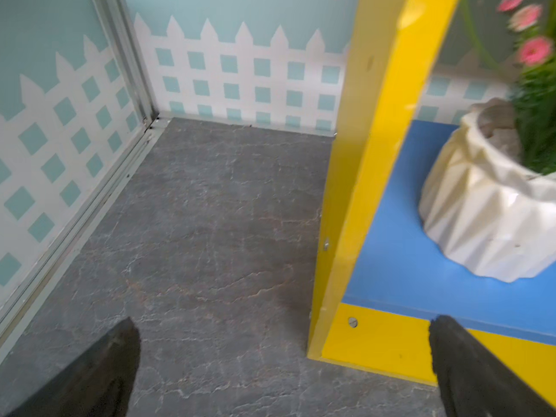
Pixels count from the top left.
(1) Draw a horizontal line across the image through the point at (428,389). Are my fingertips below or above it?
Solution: Above.
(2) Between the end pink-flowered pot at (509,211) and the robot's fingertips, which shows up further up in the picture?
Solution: The end pink-flowered pot at (509,211).
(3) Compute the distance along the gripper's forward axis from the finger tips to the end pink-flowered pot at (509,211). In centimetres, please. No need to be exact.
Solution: 7 centimeters.
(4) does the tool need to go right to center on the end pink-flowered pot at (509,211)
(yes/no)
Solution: Yes.
